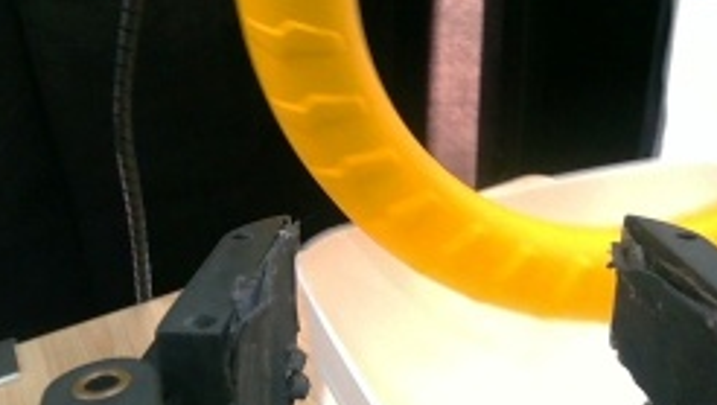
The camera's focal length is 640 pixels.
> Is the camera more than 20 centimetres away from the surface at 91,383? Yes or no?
No
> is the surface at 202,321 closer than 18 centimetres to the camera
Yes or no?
Yes
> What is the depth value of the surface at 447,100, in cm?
156.5 centimetres
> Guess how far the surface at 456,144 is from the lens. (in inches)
64.2 inches
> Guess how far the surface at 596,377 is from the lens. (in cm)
37.8 centimetres
